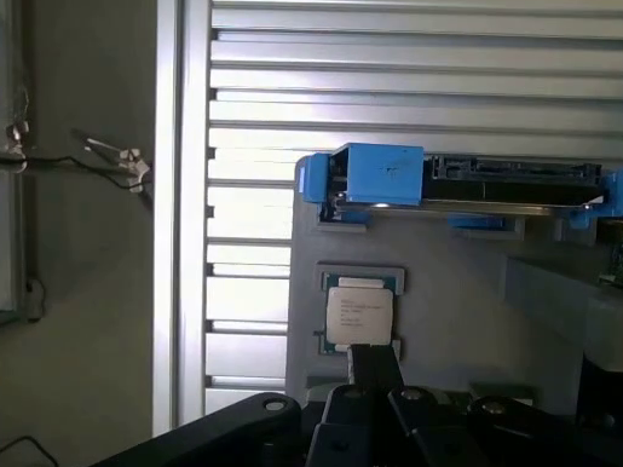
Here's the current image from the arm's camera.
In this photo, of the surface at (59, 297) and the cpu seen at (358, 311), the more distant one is the surface at (59, 297).
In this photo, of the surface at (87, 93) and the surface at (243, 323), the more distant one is the surface at (87, 93).
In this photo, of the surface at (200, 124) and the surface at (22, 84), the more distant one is the surface at (22, 84).
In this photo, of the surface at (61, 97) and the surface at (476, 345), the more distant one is the surface at (61, 97).
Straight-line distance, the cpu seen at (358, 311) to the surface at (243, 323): 84 mm.
